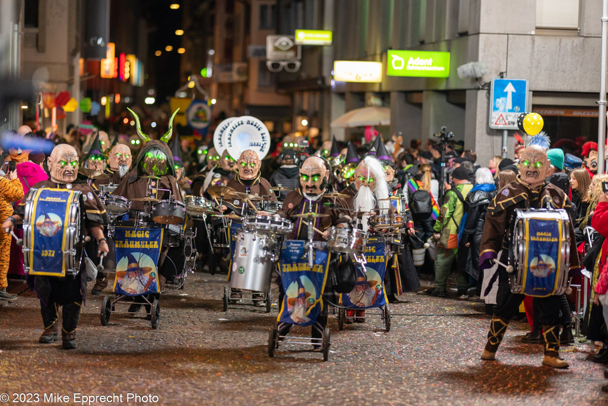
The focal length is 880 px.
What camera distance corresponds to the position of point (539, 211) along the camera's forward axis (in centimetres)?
734

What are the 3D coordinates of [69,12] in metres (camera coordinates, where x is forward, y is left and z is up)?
(31.86, 8.53, 6.92)

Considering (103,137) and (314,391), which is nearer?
(314,391)

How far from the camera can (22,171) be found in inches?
426

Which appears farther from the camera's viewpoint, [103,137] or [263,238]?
[103,137]

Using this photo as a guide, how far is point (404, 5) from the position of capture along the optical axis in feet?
84.4

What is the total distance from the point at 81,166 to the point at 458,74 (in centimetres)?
883

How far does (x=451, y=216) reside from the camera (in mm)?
11352

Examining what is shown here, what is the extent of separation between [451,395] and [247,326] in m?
3.11

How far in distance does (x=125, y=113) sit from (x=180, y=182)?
120ft

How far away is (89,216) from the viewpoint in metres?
7.91

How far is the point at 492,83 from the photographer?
648 inches

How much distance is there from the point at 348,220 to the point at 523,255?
158 centimetres

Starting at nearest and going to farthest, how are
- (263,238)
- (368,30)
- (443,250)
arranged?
(263,238)
(443,250)
(368,30)

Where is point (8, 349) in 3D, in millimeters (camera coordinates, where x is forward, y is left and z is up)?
(7688, 2594, -1280)

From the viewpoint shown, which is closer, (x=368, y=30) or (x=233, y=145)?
(x=233, y=145)

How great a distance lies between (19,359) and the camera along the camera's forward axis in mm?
7320

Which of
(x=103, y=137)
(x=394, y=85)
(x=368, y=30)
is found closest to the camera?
(x=103, y=137)

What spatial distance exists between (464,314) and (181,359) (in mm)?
3928

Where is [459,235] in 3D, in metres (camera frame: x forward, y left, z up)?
(11.23, -2.00, -0.41)

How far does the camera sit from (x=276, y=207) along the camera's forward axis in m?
9.74

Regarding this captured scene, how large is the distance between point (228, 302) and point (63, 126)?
24.9 meters

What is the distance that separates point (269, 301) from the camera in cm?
995
